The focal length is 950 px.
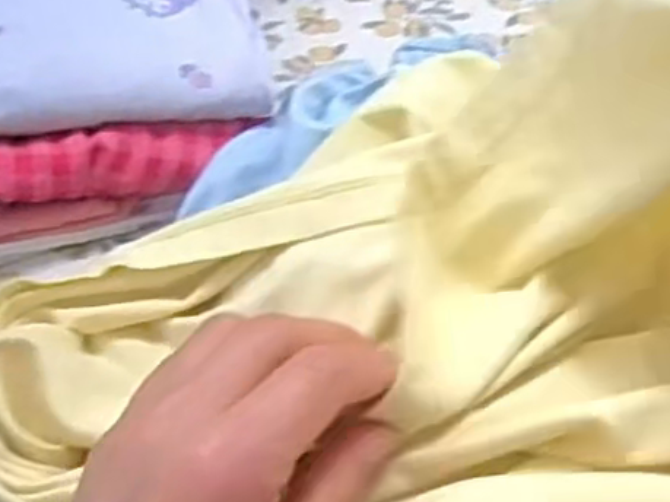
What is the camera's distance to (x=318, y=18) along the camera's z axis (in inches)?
20.64

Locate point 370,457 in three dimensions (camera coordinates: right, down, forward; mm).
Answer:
(10, 61, 278)

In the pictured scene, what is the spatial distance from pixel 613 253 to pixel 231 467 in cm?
14.0

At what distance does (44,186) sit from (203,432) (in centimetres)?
18.8

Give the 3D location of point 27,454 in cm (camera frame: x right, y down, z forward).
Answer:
(-10.1, 6.7, 30.5)

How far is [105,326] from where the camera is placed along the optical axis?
36.1 cm

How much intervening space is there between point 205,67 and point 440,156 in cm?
14.5

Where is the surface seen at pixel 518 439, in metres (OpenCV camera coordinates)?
(0.052, 0.054, 0.272)

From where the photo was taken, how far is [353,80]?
1.489ft

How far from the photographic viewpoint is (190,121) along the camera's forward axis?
41.7cm

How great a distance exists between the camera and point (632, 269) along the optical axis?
30.0 cm

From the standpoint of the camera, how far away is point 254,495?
0.235 m

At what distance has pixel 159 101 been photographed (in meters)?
0.409

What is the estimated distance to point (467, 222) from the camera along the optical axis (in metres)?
0.318

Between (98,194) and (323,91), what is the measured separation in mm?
115

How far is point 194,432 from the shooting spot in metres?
0.239

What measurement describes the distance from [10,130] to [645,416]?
10.47 inches
